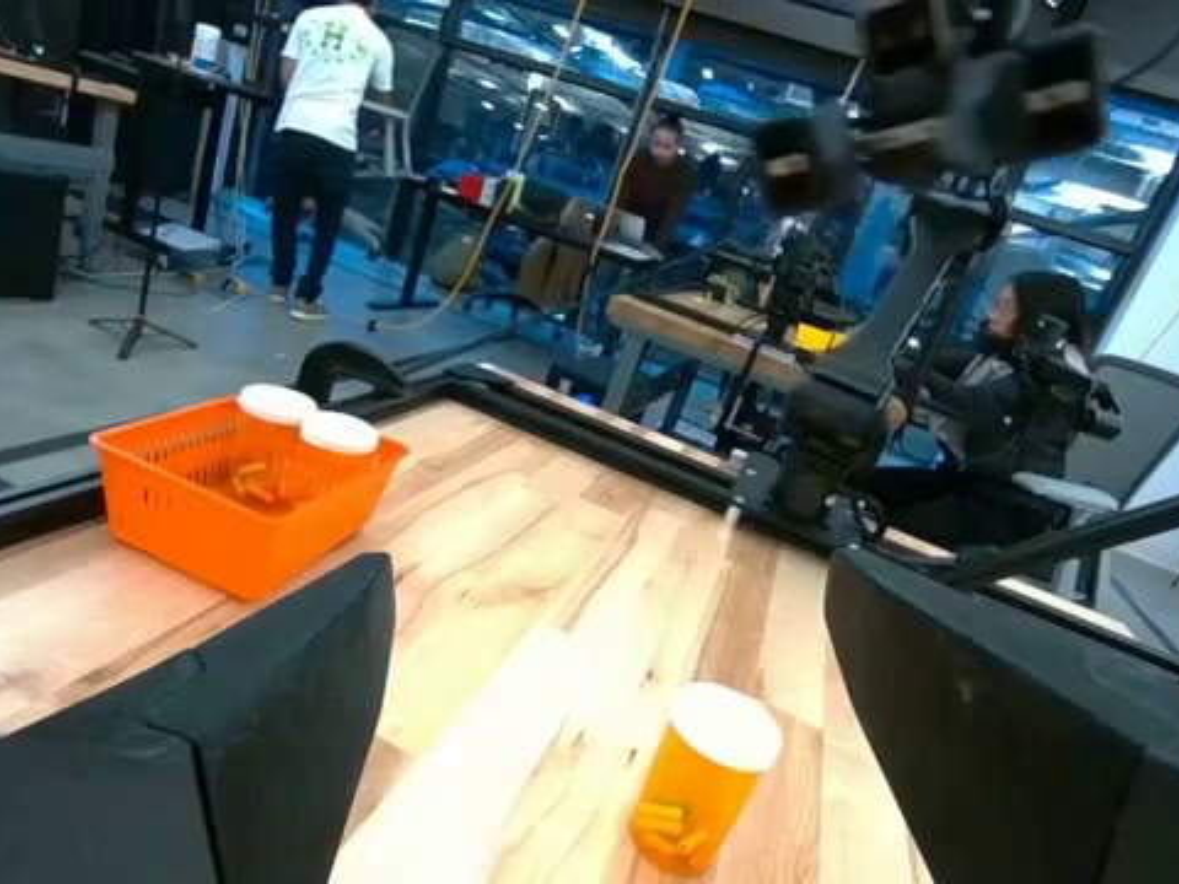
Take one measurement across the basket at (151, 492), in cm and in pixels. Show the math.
Real size ≈ 14.1 cm
Edges: (100, 463), (357, 529)
Size in pixels = √((357 − 100)² + (529 − 463)²) = 265 px
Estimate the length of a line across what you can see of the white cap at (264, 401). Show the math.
Real size ≈ 4.3 cm
Edges: (239, 394), (310, 414)
Size in pixels = √((310 − 239)² + (414 − 394)²) = 74 px
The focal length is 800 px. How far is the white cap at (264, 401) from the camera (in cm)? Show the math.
Distance = focal length × real size ÷ size in pixels = 800 × 4.3 ÷ 74 = 46.5 cm
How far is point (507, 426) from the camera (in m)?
0.80
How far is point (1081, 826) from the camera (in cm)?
6.2
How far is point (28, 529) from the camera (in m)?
0.38
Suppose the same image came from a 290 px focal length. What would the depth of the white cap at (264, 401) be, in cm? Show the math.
Distance = focal length × real size ÷ size in pixels = 290 × 4.3 ÷ 74 = 16.9 cm
